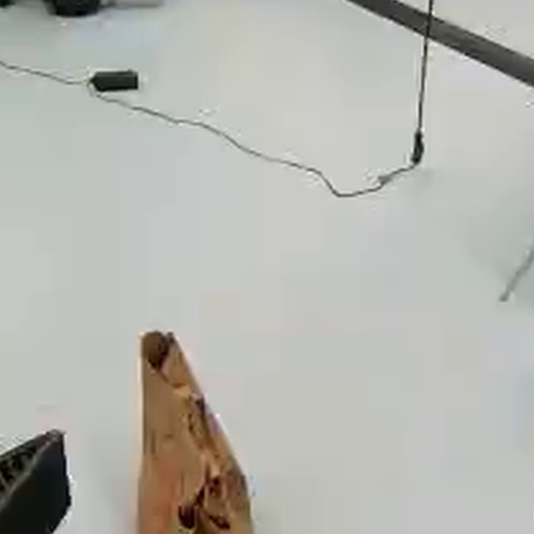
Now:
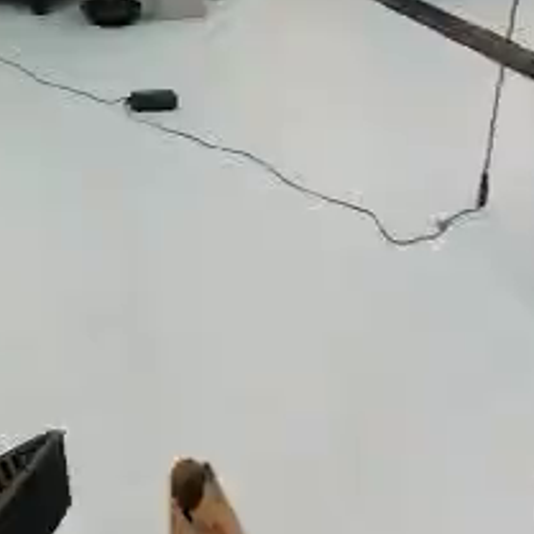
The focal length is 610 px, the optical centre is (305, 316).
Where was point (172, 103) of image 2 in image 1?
[134, 83]
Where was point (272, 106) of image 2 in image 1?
[227, 84]
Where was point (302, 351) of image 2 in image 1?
[257, 284]
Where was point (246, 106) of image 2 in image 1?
[203, 84]
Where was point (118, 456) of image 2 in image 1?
[96, 369]
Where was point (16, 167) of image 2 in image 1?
out of view
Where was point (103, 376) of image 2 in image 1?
[79, 309]
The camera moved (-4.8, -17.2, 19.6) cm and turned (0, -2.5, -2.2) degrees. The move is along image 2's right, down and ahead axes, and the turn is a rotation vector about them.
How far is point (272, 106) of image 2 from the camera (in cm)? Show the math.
Match in image 1: (227, 84)
Lens distortion: small
Corrected for the turn = (227, 84) rotated by (0, 2.5, 2.2) degrees = (263, 83)
Parallax in y = 83 − 106 = -23 px
Pixels from centre = 83 − 316 = -233 px
Depth = (focal length × move down − pixels from centre × move ahead) ÷ parallax = (610 × (-17.2) − (-233) × 19.6) ÷ (-23) = (-10492 − (-4566.8)) ÷ (-23) = -5925.2 ÷ (-23) = 257.6 cm
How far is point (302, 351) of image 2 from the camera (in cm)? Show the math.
Match in image 1: (257, 284)
Lens distortion: small
Corrected for the turn = (257, 284) rotated by (0, 2.5, 2.2) degrees = (285, 283)
Parallax in y = 283 − 351 = -68 px
Pixels from centre = 283 − 316 = -33 px
Depth = (focal length × move down − pixels from centre × move ahead) ÷ parallax = (610 × (-17.2) − (-33) × 19.6) ÷ (-68) = (-10492 − (-646.8)) ÷ (-68) = -9845.2 ÷ (-68) = 144.8 cm
